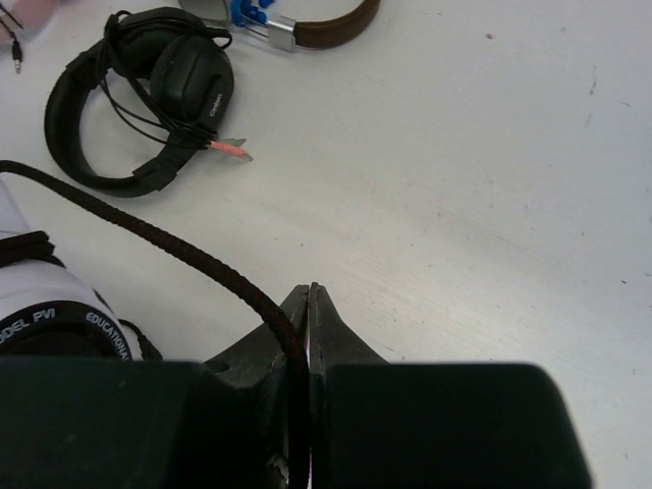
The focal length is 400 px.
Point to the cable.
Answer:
(154, 239)

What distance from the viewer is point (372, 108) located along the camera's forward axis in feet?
1.280

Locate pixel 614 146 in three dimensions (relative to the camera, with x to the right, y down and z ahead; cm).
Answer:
(26.9, -9.7, 36.7)

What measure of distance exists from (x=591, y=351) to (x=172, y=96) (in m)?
0.409

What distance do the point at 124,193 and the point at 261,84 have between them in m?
0.171

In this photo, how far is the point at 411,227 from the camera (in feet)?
1.188

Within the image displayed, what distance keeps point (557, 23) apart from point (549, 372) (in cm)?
34.1

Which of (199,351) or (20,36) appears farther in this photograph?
(20,36)

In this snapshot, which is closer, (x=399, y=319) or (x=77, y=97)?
(x=399, y=319)

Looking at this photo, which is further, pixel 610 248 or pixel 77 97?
pixel 77 97

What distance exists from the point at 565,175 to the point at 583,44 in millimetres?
143

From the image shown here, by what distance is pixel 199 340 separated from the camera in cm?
35.2

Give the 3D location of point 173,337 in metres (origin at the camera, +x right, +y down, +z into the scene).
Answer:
(-0.136, 0.078, 0.353)

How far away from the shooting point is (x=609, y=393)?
322mm

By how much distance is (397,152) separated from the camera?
0.379m

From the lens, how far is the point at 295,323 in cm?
10.4

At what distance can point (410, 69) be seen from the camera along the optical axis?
15.63 inches

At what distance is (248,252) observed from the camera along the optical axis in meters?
0.366
